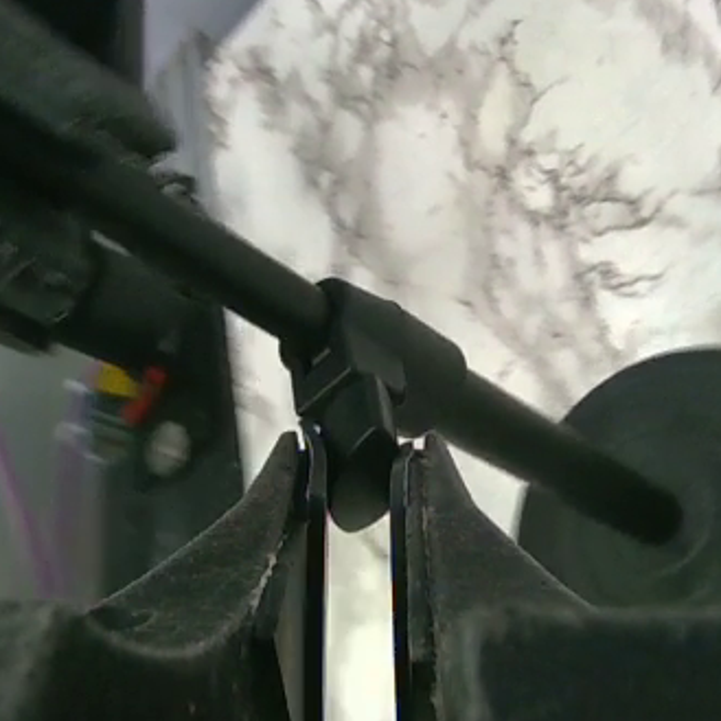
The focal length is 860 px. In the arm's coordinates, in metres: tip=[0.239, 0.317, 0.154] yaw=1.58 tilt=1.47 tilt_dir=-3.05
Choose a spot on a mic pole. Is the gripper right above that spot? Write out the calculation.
Mic pole: pixel (511, 435)
Where the gripper would land: (374, 454)
Offset right in the image ~ 0.004 m
Offset up in the image ~ 0.016 m
Image right, in the arm's axes = (cos(yaw), sin(yaw)) = (cos(1.58), sin(1.58)) = (-0.009, 1.000)
Image up, in the arm's axes = (-sin(yaw), cos(yaw)) = (-1.000, -0.009)
Move = offset right * image right + offset up * image up = 0.004 * (-0.009, 1.000) + 0.016 * (-1.000, -0.009) = (-0.016, 0.004) m
New position = tip + move = (0.239, 0.317) + (-0.016, 0.004) = (0.223, 0.321) m
Distance to move = sqrt((-0.016)**2 + 0.004**2) = 0.016 m
Lined up (within 0.02 m)? 0.016 < 0.02, so yes
